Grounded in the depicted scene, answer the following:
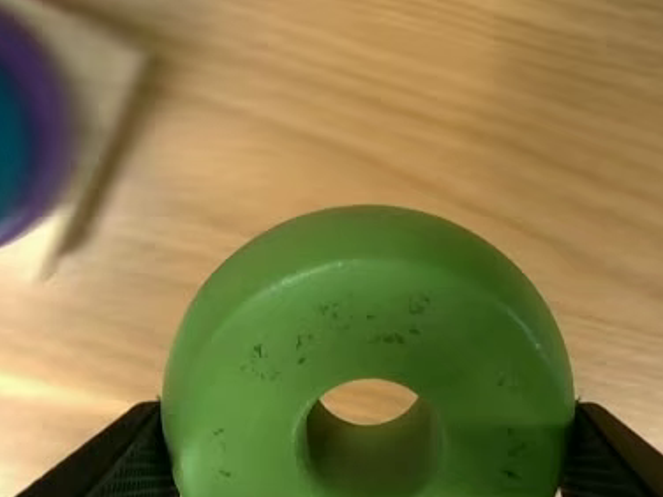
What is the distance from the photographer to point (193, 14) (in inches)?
8.17

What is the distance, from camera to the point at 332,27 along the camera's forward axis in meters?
0.21

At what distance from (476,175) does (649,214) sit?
64 millimetres

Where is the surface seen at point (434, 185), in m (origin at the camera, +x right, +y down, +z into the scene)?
(0.035, -0.021, 0.229)

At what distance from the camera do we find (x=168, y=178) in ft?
0.75

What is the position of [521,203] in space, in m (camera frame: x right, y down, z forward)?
(0.065, -0.015, 0.232)

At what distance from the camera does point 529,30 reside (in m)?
0.21

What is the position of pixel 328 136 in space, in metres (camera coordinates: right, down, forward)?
(-0.001, -0.037, 0.223)

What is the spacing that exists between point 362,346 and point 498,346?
16 mm

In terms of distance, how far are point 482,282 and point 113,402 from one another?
218 millimetres

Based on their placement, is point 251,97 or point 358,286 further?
point 251,97

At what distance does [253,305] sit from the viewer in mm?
77

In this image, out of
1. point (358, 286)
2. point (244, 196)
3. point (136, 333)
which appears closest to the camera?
point (358, 286)

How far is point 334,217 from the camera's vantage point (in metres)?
0.09

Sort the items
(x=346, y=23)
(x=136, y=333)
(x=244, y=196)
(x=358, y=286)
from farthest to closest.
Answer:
1. (x=136, y=333)
2. (x=244, y=196)
3. (x=346, y=23)
4. (x=358, y=286)

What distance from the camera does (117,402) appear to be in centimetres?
26.5

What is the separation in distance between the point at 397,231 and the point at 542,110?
156 mm

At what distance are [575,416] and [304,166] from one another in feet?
0.50

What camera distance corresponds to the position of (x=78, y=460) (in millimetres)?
78

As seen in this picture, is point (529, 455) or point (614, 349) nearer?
point (529, 455)

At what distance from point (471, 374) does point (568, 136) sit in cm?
16.3

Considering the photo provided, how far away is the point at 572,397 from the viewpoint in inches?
3.37
